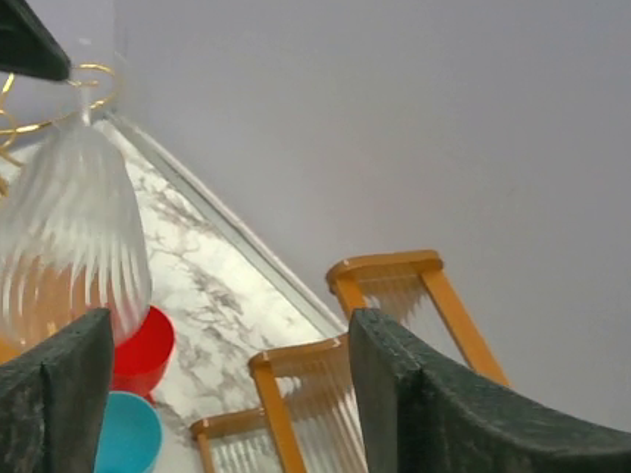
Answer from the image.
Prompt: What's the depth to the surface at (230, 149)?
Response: 0.850 m or so.

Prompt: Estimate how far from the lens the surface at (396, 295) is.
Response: Close to 0.507 m.

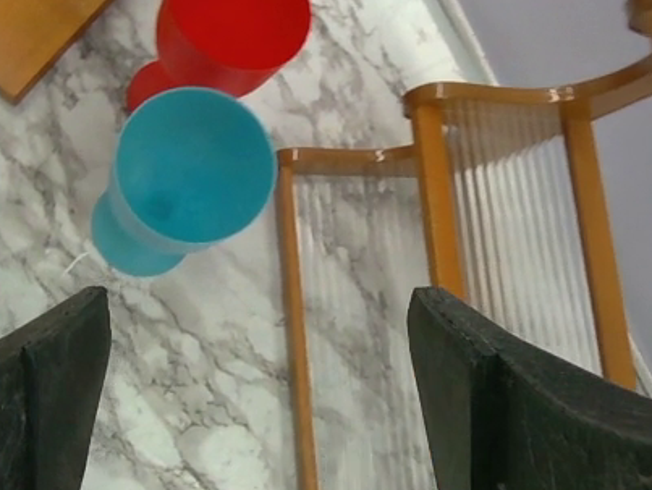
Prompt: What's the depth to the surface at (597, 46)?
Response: 0.550 m or so.

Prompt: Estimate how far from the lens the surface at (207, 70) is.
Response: Close to 0.341 m.

